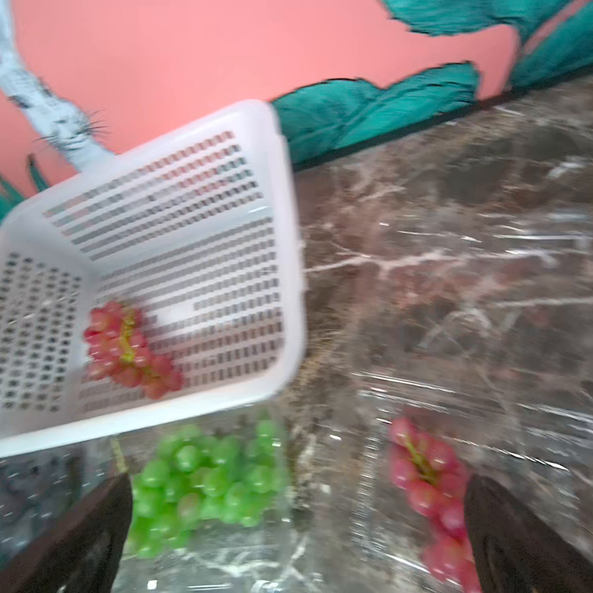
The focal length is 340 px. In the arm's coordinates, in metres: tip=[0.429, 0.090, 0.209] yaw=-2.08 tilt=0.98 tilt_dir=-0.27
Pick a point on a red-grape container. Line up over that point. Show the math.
Red-grape container: at (498, 347)
Spot straight below the gripper: (381, 489)
Offset right in the image ≈ 0.102 m
Offset up in the image ≈ 0.095 m
Image right, in the arm's axes = (cos(yaw), sin(yaw)) = (cos(-2.08), sin(-2.08)) = (-0.487, -0.873)
Image up, in the arm's axes = (-sin(yaw), cos(yaw)) = (0.873, -0.487)
Move = offset right × image right + offset up × image up = 0.102 × (-0.487, -0.873) + 0.095 × (0.873, -0.487) = (0.033, -0.135) m
Target = tip + move = (0.429, 0.090) + (0.033, -0.135) = (0.462, -0.045) m
Length of the move = √(0.033² + (-0.135)²) = 0.139 m
Already lined up (within 0.02 m)? 0.139 ≥ 0.02, so no
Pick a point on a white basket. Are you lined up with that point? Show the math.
White basket: at (170, 231)
Spot straight below the gripper: (381, 489)
Offset right in the image ≈ -0.222 m
Offset up in the image ≈ 0.258 m
Image right, in the arm's axes = (cos(yaw), sin(yaw)) = (cos(-2.08), sin(-2.08)) = (-0.487, -0.873)
Image up, in the arm's axes = (-sin(yaw), cos(yaw)) = (0.873, -0.487)
Move = offset right × image right + offset up × image up = -0.222 × (-0.487, -0.873) + 0.258 × (0.873, -0.487) = (0.333, 0.068) m
Target = tip + move = (0.429, 0.090) + (0.333, 0.068) = (0.762, 0.158) m
Length of the move = √(0.333² + 0.068²) = 0.340 m
Lined up (within 0.02 m)? 0.340 ≥ 0.02, so no
